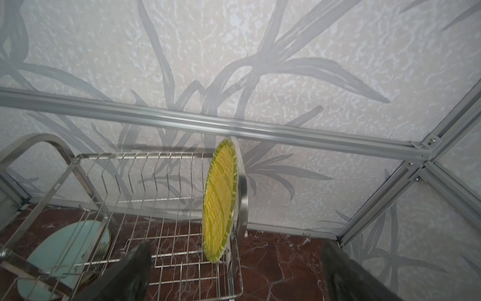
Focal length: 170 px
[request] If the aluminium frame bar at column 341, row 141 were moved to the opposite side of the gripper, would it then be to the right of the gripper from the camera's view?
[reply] No
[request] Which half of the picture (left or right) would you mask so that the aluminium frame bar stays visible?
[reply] Left
